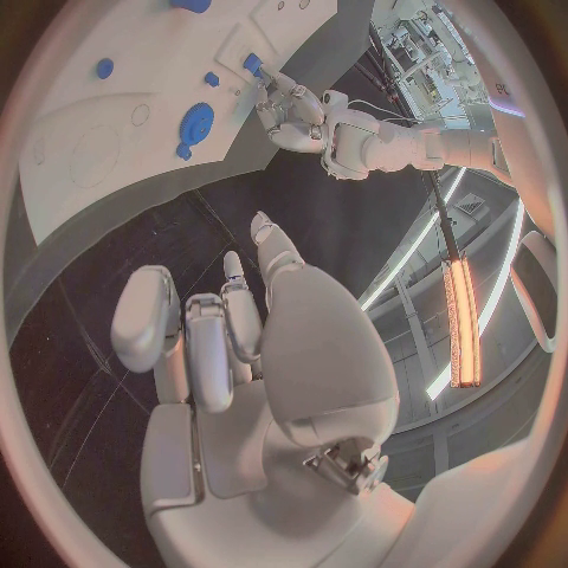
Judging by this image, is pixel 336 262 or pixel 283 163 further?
pixel 336 262

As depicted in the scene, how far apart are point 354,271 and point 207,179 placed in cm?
120.0

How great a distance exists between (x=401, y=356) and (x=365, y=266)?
7.177 ft

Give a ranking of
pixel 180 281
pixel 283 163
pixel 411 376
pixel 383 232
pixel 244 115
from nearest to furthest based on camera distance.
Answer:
pixel 244 115, pixel 180 281, pixel 283 163, pixel 383 232, pixel 411 376

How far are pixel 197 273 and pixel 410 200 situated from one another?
168.4 cm

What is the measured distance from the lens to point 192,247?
2.714 ft

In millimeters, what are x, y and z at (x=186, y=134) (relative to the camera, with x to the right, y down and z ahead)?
(-142, -185, 181)

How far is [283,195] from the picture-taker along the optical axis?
100.1 cm

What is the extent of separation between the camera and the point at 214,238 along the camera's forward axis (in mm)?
941

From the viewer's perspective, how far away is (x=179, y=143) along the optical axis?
197 mm

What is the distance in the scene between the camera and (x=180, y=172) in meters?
0.26

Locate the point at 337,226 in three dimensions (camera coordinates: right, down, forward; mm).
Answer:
(437, -340, 1098)

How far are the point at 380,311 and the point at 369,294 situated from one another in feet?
2.05

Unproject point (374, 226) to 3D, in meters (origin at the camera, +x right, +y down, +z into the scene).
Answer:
(0.764, -0.367, 1.105)

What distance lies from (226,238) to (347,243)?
88.3 centimetres

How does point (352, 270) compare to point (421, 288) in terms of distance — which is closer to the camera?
point (352, 270)

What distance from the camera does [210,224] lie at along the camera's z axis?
0.93 m

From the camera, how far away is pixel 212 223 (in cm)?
94.8

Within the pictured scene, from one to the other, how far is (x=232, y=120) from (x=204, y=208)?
0.76 metres

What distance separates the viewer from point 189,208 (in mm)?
842

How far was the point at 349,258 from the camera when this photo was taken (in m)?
1.20

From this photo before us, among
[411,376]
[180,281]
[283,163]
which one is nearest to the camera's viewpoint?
[180,281]

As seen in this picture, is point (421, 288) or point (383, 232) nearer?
point (383, 232)
